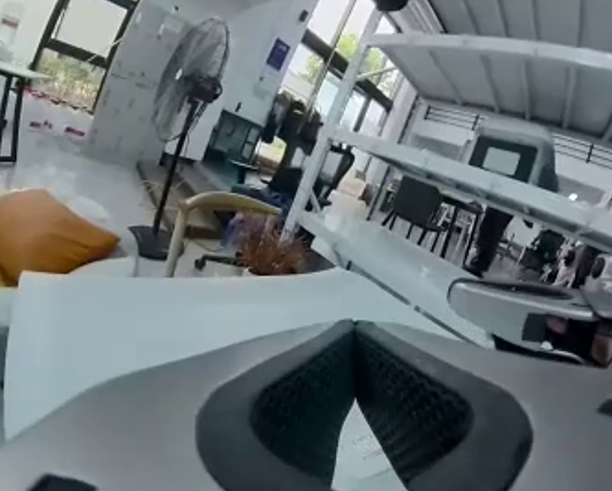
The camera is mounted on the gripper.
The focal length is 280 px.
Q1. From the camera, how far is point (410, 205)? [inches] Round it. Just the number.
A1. 84

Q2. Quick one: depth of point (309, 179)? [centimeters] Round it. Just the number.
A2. 109

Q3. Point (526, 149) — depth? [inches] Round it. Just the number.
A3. 27

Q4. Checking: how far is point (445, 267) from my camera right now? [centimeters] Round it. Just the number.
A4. 114

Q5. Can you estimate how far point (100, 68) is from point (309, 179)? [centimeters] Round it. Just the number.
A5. 366

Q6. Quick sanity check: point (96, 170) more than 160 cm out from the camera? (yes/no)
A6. yes

